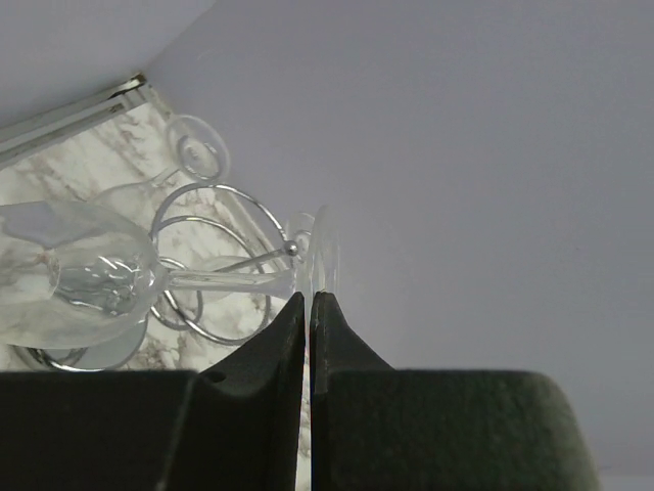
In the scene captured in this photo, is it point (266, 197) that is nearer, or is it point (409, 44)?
point (409, 44)

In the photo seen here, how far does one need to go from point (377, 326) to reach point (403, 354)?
0.301ft

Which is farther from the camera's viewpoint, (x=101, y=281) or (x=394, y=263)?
(x=394, y=263)

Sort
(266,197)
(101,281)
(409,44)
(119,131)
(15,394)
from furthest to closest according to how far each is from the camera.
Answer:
(266,197) > (119,131) > (409,44) > (101,281) > (15,394)

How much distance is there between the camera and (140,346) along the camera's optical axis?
1.675 feet

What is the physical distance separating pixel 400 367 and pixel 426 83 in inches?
23.79

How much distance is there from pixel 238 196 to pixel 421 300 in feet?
1.301

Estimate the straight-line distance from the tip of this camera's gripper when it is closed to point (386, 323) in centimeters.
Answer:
70.4

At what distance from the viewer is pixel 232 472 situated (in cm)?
4.5

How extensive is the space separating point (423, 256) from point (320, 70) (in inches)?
13.75

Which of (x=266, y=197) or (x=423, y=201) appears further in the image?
(x=266, y=197)

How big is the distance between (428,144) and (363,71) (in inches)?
5.54

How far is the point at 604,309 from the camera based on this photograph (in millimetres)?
659

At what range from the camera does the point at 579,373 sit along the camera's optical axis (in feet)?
2.478

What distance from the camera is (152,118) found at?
0.630 metres

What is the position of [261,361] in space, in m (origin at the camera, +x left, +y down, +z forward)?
(0.014, 0.023, 0.083)

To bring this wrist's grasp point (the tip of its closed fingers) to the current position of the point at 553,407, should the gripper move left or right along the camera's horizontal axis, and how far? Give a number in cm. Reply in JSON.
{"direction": "right", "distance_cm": 2.6}

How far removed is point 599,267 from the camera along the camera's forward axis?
2.028ft

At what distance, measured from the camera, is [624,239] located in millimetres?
581

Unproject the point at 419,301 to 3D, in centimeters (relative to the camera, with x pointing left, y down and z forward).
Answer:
(-17.0, 9.6, 77.0)

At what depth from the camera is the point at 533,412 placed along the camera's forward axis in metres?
0.032

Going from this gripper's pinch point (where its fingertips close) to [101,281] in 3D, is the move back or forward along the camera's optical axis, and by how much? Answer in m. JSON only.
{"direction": "forward", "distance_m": 0.046}

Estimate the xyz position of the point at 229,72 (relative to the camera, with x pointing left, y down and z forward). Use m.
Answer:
(0.157, -0.276, 0.615)

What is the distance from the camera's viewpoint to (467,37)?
1.628 ft

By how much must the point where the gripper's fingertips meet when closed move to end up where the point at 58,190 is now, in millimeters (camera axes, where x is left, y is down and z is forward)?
(322, -91, 331)

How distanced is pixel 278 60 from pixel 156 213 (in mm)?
282

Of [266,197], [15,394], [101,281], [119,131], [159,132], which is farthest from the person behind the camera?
[266,197]
